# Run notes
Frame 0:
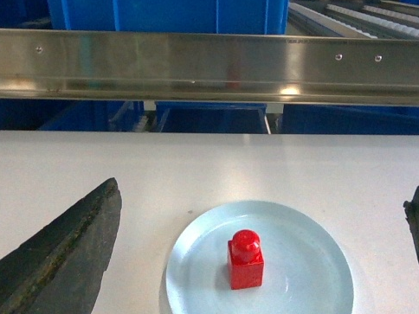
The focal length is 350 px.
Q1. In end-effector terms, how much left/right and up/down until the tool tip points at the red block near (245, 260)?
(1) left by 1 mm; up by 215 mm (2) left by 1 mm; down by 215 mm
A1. 2

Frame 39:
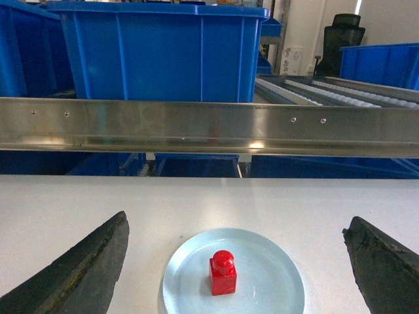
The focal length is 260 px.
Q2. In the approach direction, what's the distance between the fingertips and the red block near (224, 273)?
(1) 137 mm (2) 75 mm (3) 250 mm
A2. 1

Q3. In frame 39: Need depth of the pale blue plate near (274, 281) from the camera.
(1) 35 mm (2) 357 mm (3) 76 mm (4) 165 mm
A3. 2

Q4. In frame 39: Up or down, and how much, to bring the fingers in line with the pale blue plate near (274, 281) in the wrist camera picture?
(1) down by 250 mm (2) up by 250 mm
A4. 1

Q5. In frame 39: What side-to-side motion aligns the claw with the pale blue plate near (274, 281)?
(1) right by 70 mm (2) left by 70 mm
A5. 1

